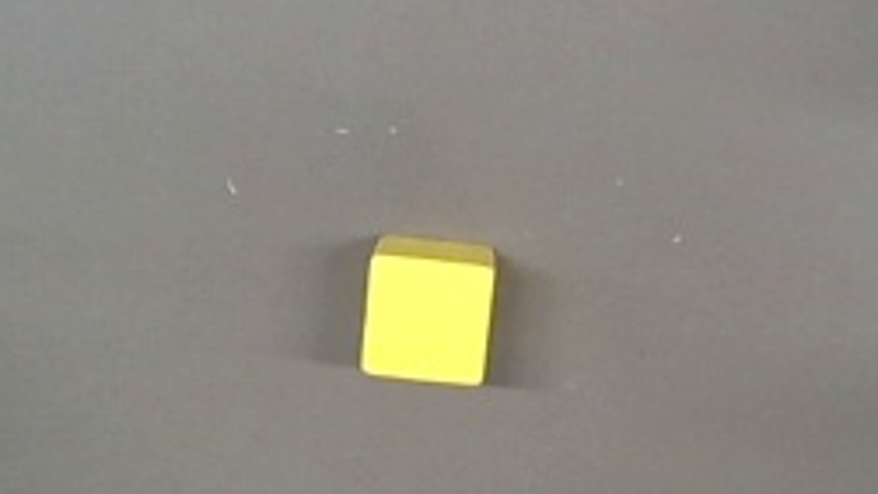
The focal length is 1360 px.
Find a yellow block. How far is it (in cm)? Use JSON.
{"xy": [432, 292], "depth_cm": 52.4}
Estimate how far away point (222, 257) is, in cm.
58.9
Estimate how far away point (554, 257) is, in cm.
58.7
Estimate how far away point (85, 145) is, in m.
0.581
